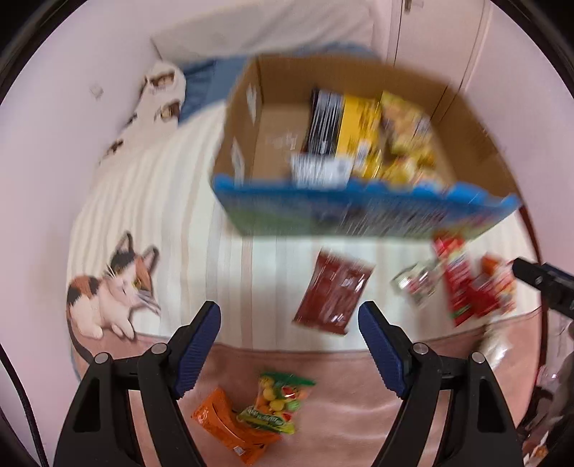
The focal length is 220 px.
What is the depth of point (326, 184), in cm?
14.3
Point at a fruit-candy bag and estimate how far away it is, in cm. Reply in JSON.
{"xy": [277, 398], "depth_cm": 20.2}
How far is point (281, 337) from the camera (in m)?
0.223
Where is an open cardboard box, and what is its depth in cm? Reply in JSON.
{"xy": [250, 107], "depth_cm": 25.3}
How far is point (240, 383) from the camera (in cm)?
21.8
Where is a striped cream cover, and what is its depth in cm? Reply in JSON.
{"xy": [172, 201], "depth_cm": 27.3}
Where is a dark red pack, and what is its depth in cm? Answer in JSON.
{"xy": [333, 293], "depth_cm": 23.1}
